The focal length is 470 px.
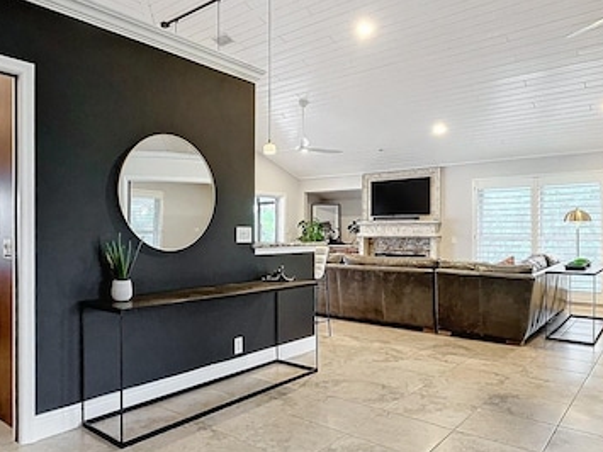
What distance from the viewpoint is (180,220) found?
3.48 m

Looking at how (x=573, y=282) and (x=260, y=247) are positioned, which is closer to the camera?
(x=260, y=247)

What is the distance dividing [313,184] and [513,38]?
604 centimetres

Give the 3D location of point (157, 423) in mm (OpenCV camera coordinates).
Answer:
(-909, 1245, 2843)

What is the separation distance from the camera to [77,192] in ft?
9.43

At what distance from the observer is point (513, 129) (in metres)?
7.21

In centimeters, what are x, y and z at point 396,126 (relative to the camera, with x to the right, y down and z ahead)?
(146, -153, 763)

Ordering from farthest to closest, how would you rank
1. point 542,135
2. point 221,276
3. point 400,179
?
point 400,179 → point 542,135 → point 221,276

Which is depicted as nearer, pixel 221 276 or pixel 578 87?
pixel 221 276

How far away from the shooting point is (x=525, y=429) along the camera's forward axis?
9.47 feet

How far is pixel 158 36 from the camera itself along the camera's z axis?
10.9 feet

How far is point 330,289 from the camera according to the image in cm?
638

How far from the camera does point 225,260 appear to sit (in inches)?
150

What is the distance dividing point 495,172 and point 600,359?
177 inches

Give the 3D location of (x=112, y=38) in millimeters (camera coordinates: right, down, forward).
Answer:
(-1241, -1217, 3109)

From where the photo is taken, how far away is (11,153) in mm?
2762

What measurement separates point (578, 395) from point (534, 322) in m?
1.77

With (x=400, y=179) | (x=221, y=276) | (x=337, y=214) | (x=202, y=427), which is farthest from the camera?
(x=337, y=214)

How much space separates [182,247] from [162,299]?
2.18 ft

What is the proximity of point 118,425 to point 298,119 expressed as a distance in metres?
5.92

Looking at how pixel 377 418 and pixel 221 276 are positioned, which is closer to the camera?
pixel 377 418

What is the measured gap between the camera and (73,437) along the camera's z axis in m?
2.65

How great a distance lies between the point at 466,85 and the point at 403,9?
1.71 m
